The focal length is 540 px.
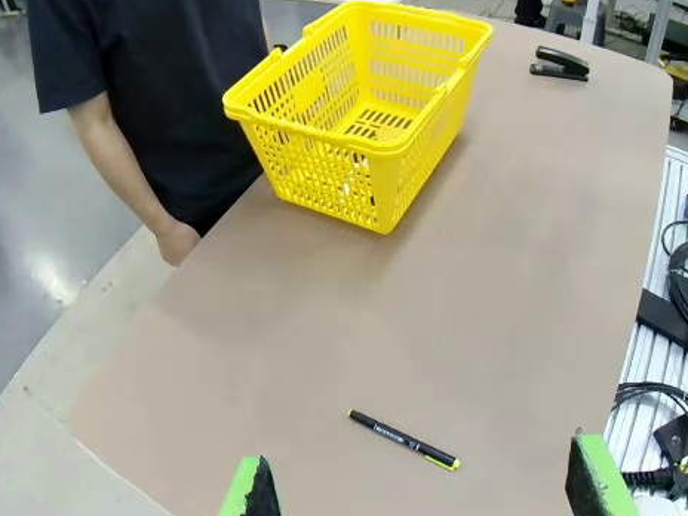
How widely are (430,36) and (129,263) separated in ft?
5.097

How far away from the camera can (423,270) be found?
69.8 cm

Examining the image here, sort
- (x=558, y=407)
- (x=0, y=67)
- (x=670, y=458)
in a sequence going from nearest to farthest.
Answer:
(x=558, y=407)
(x=670, y=458)
(x=0, y=67)

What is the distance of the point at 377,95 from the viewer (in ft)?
3.020

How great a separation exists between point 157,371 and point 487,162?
576 millimetres

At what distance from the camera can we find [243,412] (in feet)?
1.946

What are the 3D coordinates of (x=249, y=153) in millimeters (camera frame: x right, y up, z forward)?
(-167, 185, 929)

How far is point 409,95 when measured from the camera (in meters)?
0.885

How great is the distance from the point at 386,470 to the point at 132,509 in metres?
1.157

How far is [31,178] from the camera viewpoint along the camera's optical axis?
2463 millimetres

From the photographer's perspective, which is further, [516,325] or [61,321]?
[61,321]

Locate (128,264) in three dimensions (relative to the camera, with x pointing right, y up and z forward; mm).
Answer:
(-836, -17, 1968)

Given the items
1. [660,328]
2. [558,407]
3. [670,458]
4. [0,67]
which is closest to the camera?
[558,407]

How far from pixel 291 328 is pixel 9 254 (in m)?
2.074

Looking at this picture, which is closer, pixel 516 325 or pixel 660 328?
pixel 516 325

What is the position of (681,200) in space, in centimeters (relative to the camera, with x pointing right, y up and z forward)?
(68.5, 12.8, 94.4)

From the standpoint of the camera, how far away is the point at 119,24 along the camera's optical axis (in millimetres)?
667

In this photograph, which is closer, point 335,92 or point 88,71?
point 88,71

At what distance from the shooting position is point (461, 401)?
57.7cm

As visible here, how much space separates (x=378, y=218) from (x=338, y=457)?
309 millimetres

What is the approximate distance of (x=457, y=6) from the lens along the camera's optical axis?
3176mm

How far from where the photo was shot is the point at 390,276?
696 millimetres

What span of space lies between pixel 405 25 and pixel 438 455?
64.9 cm
